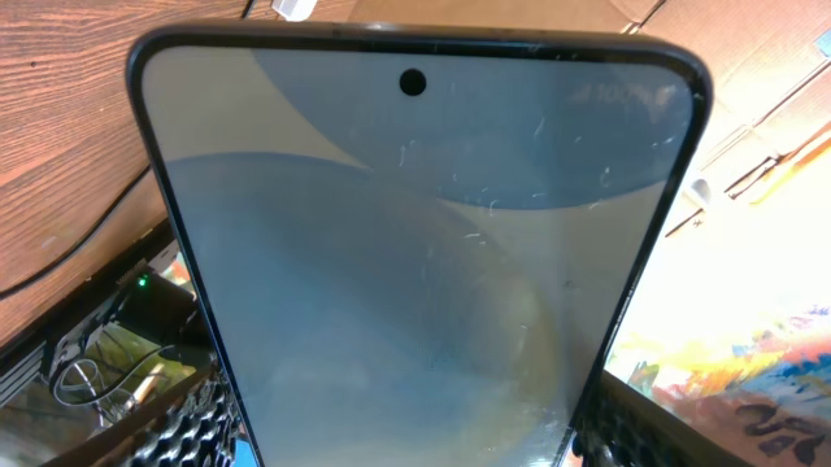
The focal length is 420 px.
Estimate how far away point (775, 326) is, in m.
1.064
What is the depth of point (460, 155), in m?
0.062
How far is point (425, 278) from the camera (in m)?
0.072
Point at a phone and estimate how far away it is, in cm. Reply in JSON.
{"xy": [420, 175], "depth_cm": 6.3}
